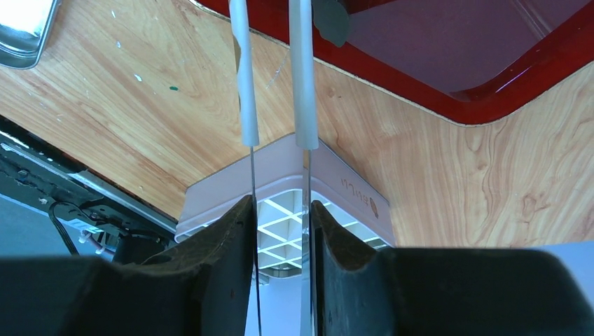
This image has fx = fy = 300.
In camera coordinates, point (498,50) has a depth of 19.2 centimetres.
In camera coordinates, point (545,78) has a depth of 19.2 centimetres.
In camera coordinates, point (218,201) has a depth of 28.5 centimetres.
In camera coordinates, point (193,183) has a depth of 33.2 centimetres.
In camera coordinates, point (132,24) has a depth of 18.4 centimetres.
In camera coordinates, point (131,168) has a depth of 31.0 centimetres.
